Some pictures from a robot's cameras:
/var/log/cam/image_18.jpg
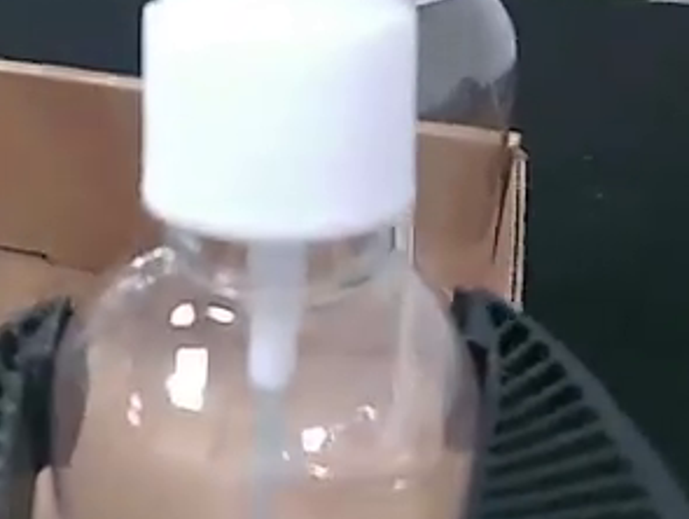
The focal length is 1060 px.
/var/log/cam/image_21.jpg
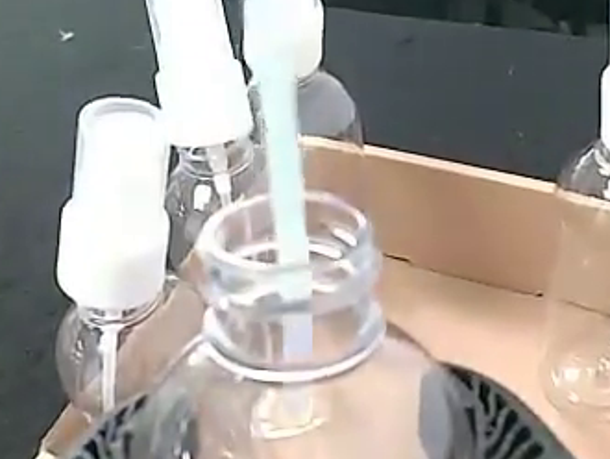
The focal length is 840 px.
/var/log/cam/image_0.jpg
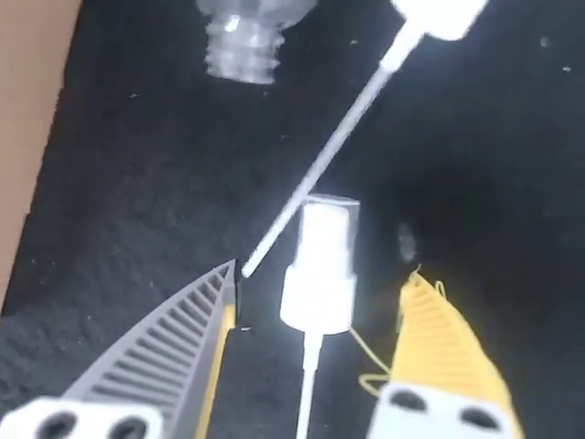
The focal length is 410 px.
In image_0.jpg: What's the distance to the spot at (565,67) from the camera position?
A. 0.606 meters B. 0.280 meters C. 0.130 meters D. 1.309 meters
C. 0.130 meters
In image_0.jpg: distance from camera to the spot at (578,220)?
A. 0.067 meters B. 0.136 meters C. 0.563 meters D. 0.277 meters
B. 0.136 meters
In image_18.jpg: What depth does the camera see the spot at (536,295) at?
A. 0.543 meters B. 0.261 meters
B. 0.261 meters
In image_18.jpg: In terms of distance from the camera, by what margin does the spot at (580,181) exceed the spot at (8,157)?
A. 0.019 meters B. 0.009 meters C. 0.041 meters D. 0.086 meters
C. 0.041 meters
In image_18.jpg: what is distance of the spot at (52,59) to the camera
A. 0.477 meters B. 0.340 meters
B. 0.340 meters
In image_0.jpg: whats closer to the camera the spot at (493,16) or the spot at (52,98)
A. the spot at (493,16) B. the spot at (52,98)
A. the spot at (493,16)
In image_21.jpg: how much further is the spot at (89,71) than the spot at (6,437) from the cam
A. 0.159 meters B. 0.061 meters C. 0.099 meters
A. 0.159 meters
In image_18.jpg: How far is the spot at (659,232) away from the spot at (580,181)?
0.026 meters.
